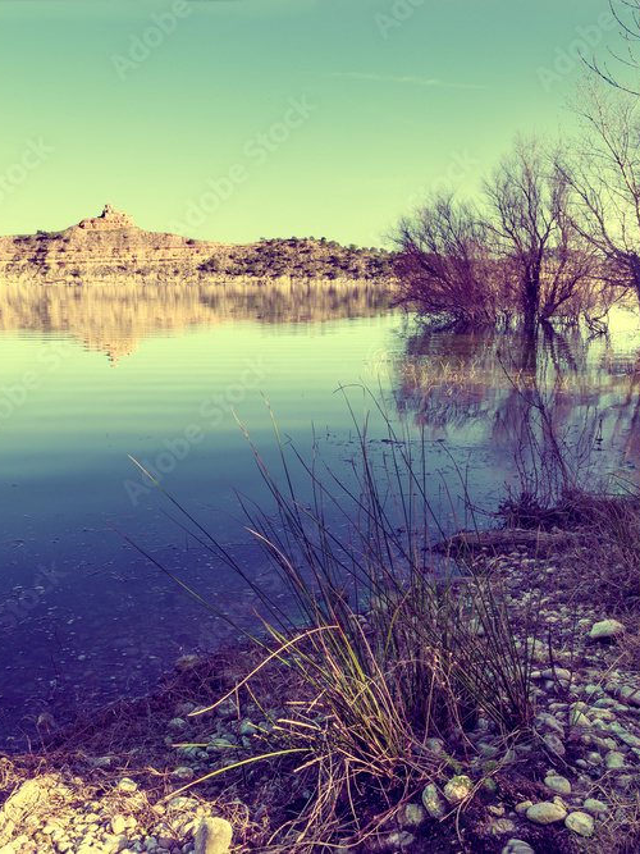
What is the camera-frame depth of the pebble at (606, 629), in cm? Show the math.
Edges: (588, 633), (624, 627)
Real span across the line of sight: about 18.2 cm
Span in pixels = sqrt((624 - 588)^2 + (633 - 627)^2) = 36 px
Focal length: about 710 px
Distance from the camera = focal length * real span / span in pixels = 710 * 18.2 / 36 = 358.9 cm
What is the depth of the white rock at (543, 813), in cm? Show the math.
Edges: (524, 815), (567, 811)
Real span across the line of sight: about 14.1 cm
Span in pixels = sqrt((567 - 524)^2 + (815 - 811)^2) = 43 px
Distance from the camera = focal length * real span / span in pixels = 710 * 14.1 / 43 = 232.8 cm
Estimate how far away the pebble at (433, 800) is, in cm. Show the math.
Edges: (425, 788), (444, 817)
Real span across the line of sight: about 11.9 cm
Span in pixels = sqrt((444 - 425)^2 + (817 - 788)^2) = 35 px
Distance from the camera = focal length * real span / span in pixels = 710 * 11.9 / 35 = 241.4 cm
